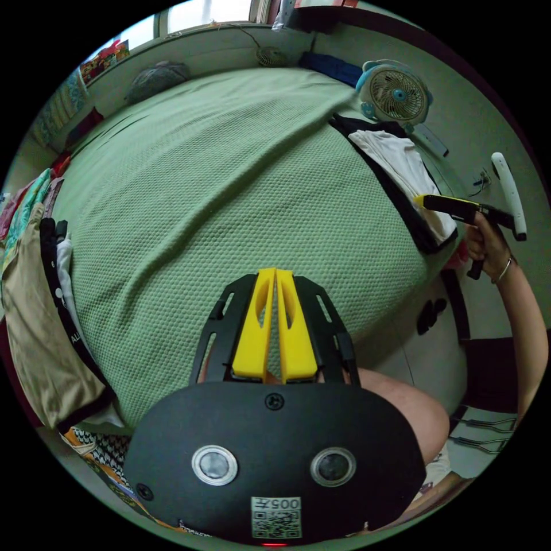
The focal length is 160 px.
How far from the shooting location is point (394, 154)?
223 mm

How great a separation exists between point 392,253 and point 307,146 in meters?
0.24

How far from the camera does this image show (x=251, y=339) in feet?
0.24

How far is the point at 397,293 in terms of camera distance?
20.8 cm

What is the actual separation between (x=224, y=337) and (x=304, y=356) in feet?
0.13

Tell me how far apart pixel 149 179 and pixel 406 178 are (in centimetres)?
47.4

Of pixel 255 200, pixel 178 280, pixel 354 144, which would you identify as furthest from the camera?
pixel 354 144

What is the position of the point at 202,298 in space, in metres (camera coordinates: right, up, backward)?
(-0.086, -0.022, -0.175)

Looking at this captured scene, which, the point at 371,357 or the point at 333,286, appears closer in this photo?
the point at 333,286

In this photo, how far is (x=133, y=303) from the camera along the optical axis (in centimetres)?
16.3

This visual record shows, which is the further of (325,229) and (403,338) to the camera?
(403,338)

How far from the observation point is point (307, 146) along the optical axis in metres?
0.23

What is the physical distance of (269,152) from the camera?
21.1 centimetres

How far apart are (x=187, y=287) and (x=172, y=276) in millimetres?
26

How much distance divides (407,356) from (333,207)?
98.7 cm

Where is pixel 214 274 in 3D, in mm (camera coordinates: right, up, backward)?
(-73, 6, -181)

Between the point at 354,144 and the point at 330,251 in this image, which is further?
the point at 354,144

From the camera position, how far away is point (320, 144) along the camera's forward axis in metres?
0.23

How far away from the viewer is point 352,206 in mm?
211

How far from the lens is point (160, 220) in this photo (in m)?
0.18

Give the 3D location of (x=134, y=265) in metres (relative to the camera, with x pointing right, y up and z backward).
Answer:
(-0.193, 0.018, -0.167)

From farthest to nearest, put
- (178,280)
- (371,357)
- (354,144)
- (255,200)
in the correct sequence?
(371,357)
(354,144)
(255,200)
(178,280)

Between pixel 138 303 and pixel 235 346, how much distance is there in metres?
0.19
